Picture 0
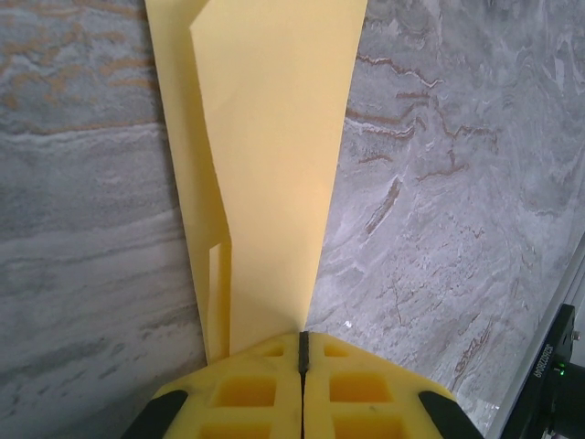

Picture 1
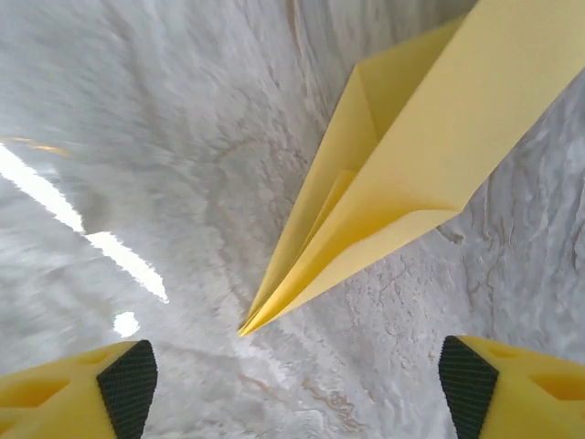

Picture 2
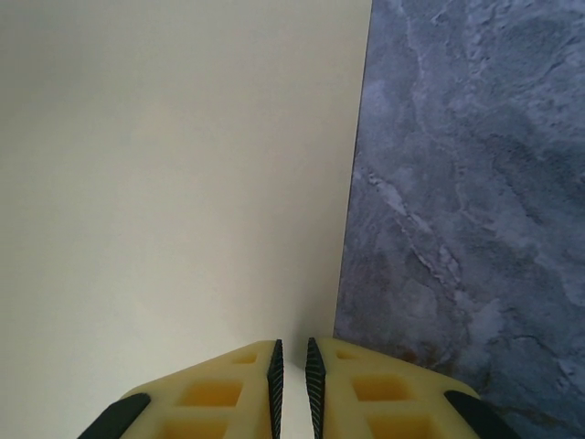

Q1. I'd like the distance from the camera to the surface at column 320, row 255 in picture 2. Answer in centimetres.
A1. 8.9 cm.

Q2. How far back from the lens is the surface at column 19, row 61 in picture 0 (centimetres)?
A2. 5.1 cm.

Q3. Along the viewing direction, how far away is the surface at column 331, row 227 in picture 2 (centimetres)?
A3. 8.7 cm.

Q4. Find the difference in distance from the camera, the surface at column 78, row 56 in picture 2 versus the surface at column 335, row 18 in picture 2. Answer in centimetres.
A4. 4.6 cm.

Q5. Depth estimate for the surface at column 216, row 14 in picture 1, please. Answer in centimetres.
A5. 11.7 cm.

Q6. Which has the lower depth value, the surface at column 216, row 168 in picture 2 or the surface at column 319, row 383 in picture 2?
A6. The surface at column 319, row 383 in picture 2.

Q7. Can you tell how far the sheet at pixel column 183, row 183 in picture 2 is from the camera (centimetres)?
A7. 10.9 cm.

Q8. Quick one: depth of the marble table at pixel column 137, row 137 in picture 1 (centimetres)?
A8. 12.3 cm.

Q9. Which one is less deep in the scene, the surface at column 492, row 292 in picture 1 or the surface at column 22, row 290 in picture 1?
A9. The surface at column 22, row 290 in picture 1.

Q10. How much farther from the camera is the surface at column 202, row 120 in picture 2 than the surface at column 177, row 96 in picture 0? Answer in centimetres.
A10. 3.7 cm.

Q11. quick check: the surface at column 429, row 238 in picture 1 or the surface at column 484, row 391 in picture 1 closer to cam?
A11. The surface at column 484, row 391 in picture 1.

